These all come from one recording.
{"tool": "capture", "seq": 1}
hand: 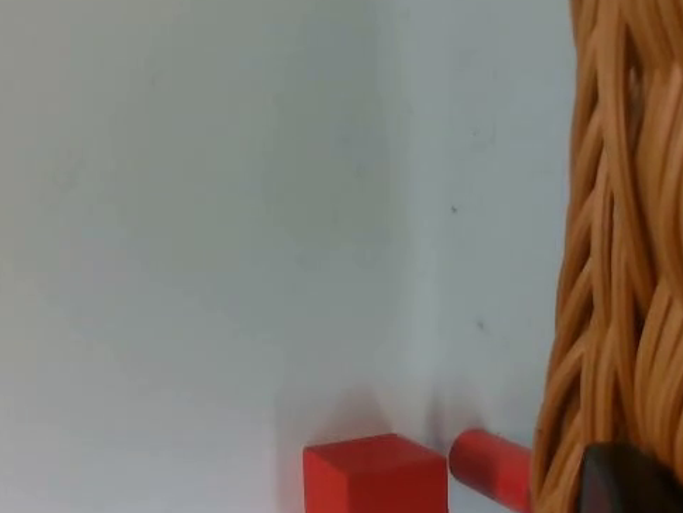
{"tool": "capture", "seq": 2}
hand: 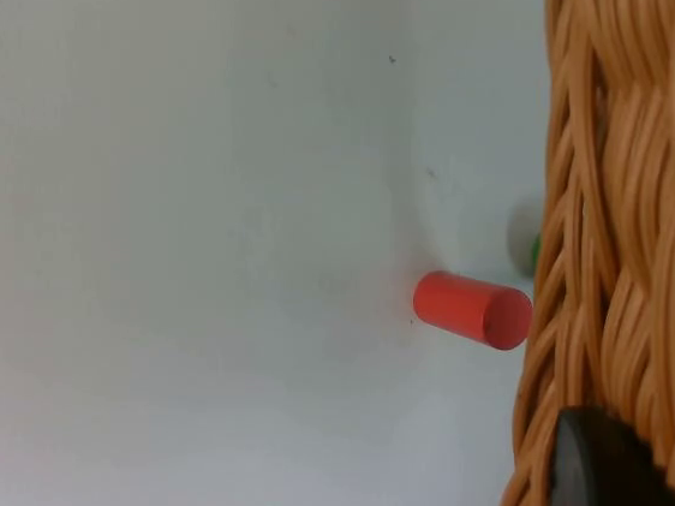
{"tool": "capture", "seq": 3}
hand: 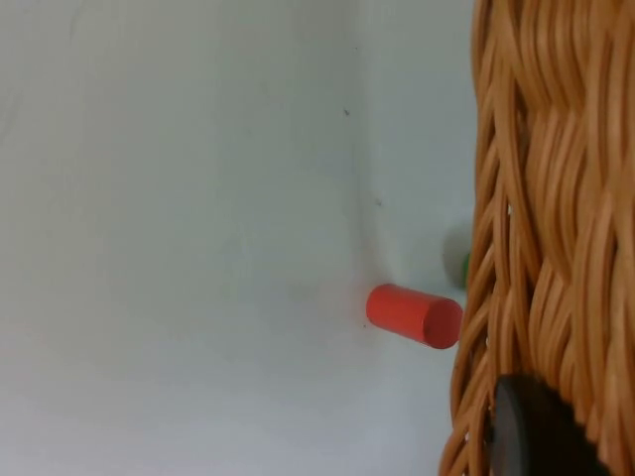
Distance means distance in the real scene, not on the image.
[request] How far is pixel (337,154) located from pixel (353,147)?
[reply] About 0.5 inches
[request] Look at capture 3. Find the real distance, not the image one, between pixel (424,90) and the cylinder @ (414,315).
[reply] About 6.1 inches
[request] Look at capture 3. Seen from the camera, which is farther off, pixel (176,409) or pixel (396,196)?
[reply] Pixel (396,196)
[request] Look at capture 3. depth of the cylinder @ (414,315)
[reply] About 13.7 inches
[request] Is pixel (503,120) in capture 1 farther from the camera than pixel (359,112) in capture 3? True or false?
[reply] True
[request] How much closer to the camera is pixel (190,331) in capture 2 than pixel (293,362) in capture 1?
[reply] 2.3 inches
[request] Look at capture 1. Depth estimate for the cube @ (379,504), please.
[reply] About 14.3 inches
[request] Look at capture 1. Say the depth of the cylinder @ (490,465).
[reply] About 16.0 inches
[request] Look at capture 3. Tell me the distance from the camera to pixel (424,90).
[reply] About 15.9 inches
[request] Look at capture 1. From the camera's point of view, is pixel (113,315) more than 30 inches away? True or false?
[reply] False
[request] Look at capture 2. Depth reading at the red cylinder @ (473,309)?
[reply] About 13.6 inches
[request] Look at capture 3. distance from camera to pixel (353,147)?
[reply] About 15.0 inches
